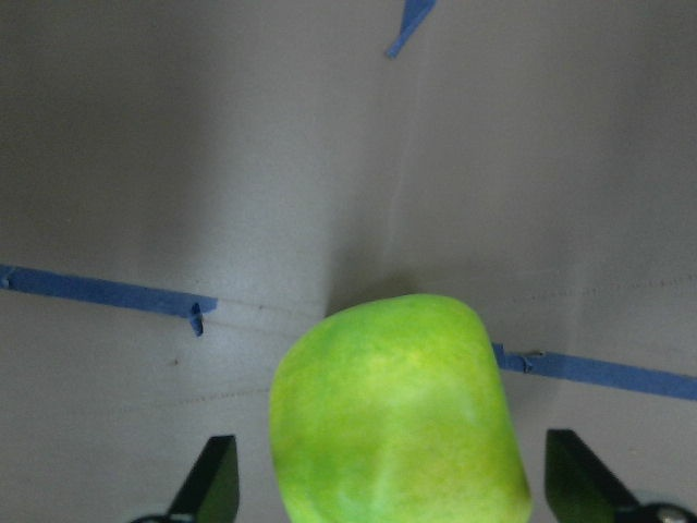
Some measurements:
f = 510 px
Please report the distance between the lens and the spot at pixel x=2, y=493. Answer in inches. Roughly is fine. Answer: About 9 inches.
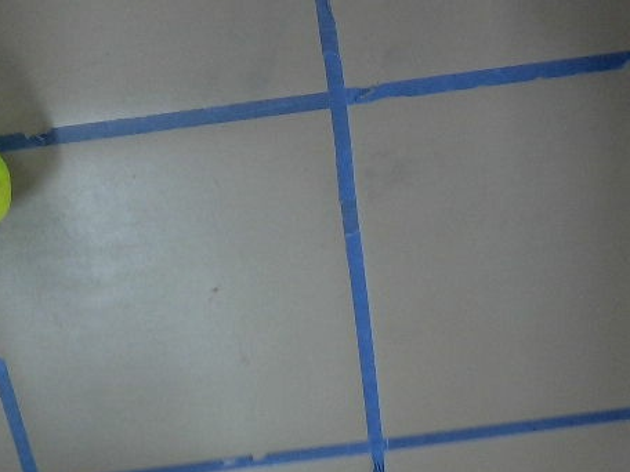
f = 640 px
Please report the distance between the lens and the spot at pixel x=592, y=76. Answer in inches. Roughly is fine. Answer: About 15 inches.
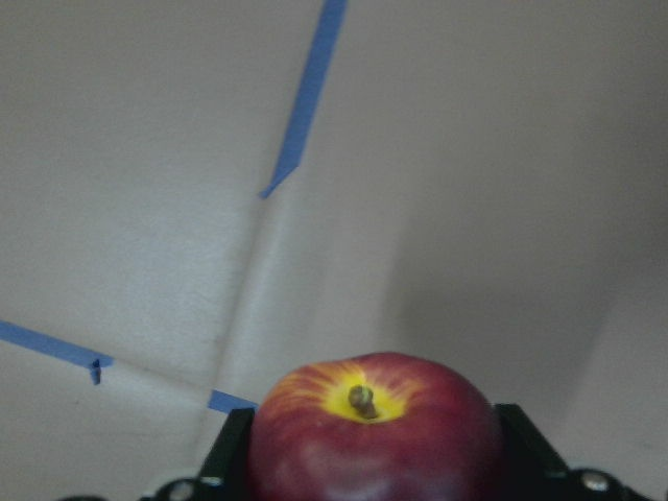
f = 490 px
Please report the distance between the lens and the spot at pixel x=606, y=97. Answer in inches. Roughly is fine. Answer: About 8 inches.
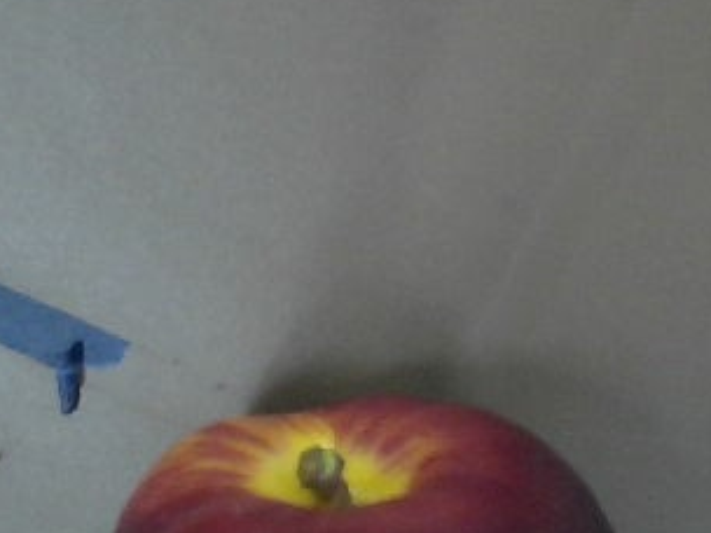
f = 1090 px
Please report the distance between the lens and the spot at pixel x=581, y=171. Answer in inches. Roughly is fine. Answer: About 7 inches.
